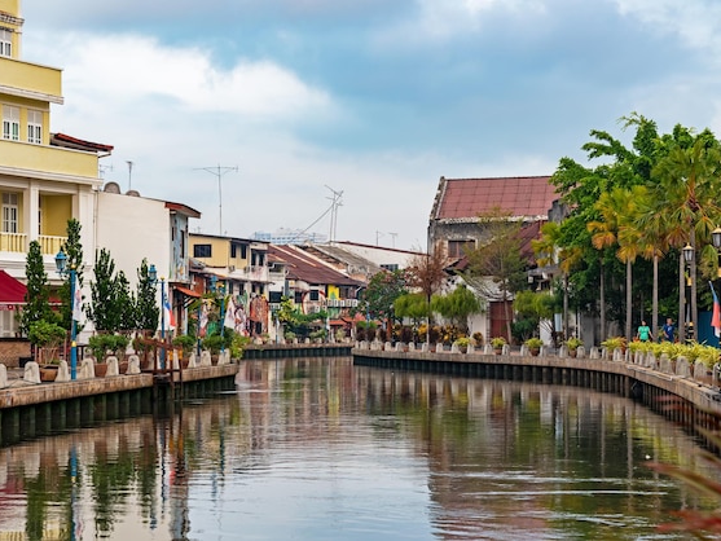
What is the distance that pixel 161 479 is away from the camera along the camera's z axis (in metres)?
31.3

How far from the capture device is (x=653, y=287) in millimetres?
74337

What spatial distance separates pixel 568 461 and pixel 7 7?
3481 cm

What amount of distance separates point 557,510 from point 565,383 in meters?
50.2

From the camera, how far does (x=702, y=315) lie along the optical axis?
245 ft

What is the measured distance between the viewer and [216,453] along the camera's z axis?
3709 cm

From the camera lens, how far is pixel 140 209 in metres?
69.8

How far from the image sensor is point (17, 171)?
5731 cm

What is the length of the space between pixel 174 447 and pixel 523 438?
10366 millimetres

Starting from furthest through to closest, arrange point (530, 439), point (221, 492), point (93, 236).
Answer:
point (93, 236) > point (530, 439) > point (221, 492)

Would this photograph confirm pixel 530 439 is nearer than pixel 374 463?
No

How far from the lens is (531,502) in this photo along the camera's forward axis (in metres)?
27.2

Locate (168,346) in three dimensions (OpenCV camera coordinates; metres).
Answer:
(-7.48, 2.96, 56.21)

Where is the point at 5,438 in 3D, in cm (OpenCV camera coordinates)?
(-949, 448, 3853)

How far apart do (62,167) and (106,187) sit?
15817mm

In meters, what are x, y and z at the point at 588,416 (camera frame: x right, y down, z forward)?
(8.11, 5.19, 51.17)

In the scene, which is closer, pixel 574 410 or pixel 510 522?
pixel 510 522

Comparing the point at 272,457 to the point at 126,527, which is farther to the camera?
the point at 272,457

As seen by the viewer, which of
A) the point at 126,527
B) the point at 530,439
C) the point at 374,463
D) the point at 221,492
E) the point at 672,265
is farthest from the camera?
the point at 672,265

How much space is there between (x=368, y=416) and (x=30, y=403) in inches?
584

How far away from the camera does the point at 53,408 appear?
144 ft

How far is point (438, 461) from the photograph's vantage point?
1380 inches

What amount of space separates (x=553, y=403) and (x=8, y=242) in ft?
75.7
